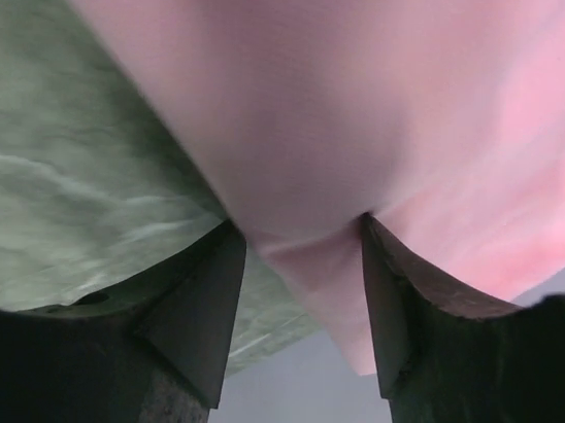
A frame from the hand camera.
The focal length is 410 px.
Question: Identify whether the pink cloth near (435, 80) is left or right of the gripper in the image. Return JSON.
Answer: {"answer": "right"}

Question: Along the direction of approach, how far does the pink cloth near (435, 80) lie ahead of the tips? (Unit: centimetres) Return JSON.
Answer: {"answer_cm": 0.7}

